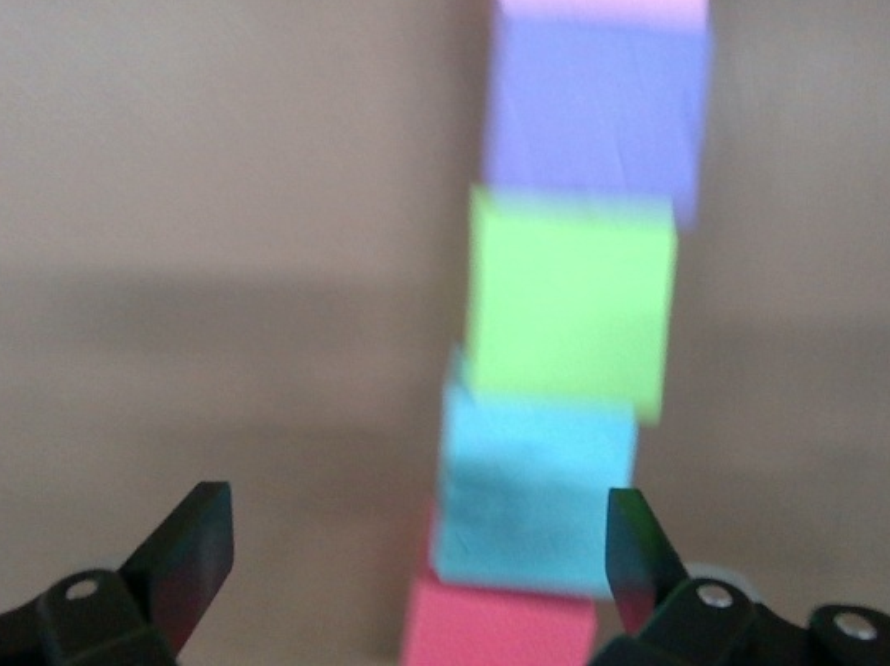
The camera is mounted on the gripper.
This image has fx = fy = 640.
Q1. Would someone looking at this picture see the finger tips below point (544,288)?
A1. yes

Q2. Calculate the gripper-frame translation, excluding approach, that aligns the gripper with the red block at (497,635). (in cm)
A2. right by 2.2 cm, down by 5.8 cm

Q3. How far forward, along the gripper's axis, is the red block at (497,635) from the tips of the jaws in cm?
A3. 3.8 cm

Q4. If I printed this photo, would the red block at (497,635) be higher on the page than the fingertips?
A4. no

